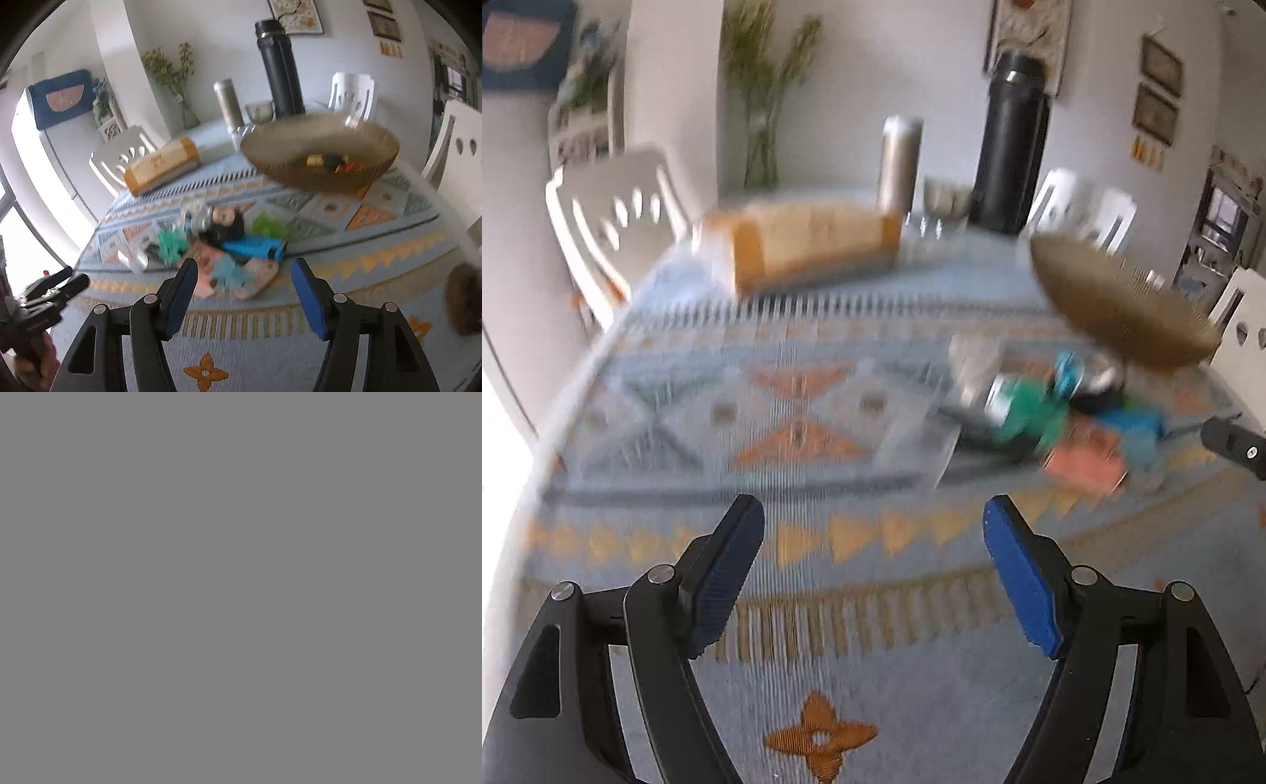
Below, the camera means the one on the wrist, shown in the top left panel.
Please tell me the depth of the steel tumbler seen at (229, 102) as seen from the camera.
21.8 in
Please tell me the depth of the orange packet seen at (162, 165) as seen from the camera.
15.5 in
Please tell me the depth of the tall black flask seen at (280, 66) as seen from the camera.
16.5 in
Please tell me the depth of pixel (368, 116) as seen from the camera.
19.1 in
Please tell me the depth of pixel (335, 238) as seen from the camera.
7.7 in
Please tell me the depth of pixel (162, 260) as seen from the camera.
9.3 in
